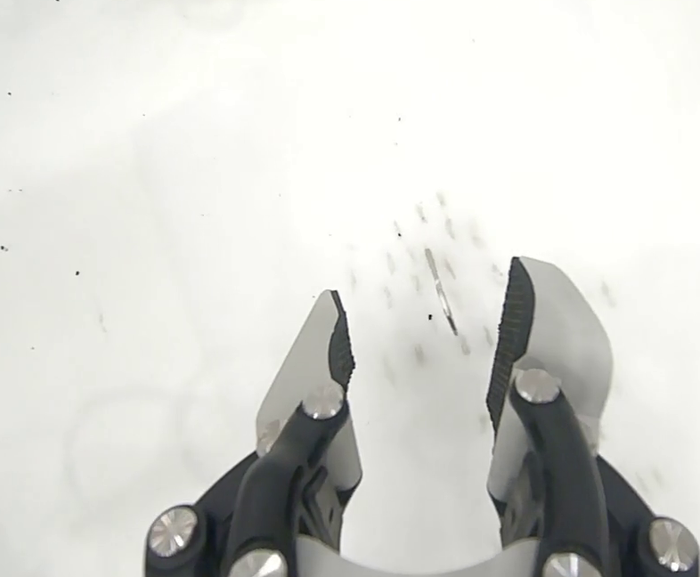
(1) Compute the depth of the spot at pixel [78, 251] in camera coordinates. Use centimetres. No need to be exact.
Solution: About 21 cm.
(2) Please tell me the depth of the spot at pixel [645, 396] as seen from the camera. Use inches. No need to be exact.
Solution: 5 in from the camera.
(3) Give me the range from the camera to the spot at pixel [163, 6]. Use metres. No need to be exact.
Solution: 0.21 m or so.
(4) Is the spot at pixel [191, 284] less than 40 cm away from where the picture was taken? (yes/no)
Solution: yes
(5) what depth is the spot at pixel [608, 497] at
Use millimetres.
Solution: Close to 69 mm.
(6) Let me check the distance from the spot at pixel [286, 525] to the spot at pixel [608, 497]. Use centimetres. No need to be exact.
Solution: About 6 cm apart.
